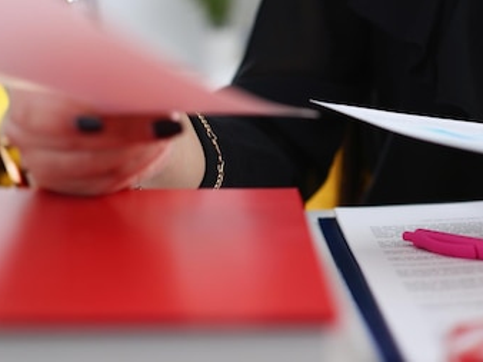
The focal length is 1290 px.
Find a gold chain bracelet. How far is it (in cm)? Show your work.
Position in the image: (216, 149)
Edge pixels: (200, 113), (222, 185)
Apparent span = sqrt((222 - 200)**2 + (185 - 113)**2) = 75 px
Actual span ~ 6.0 cm
Depth = focal length * actual span / apparent span = 1290 * 6.0 / 75 = 103.2 cm
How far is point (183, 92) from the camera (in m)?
0.712
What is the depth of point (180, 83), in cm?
71.3
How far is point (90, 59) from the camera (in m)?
0.717
